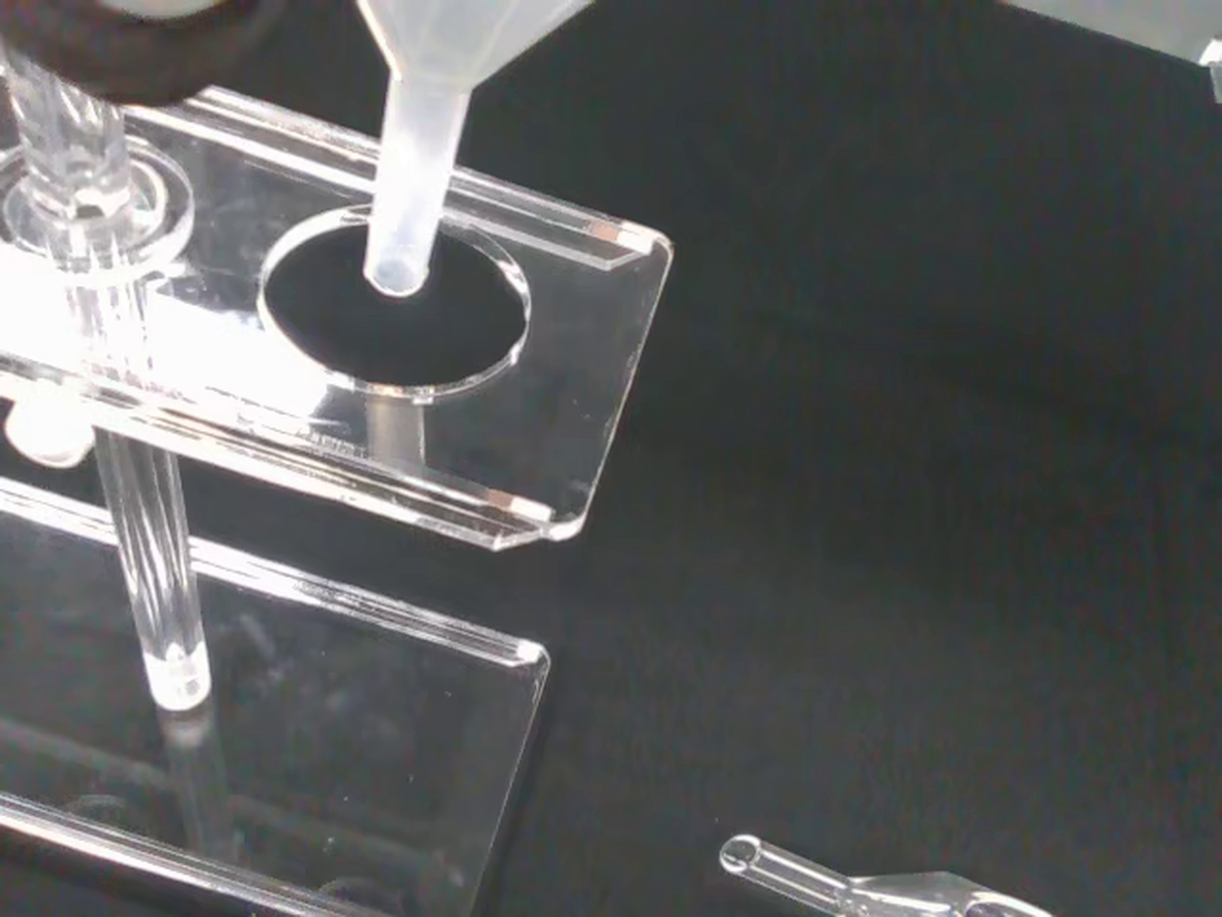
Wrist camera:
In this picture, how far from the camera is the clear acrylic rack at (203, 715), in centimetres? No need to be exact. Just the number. 34
